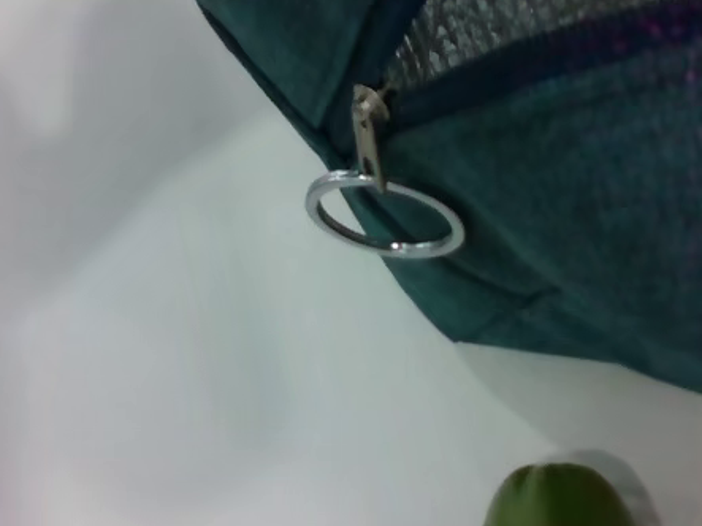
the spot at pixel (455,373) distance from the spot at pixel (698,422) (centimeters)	7
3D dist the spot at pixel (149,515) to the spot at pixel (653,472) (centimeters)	16
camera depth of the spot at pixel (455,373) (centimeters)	29
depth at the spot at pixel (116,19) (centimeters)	39
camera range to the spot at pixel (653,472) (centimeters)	27
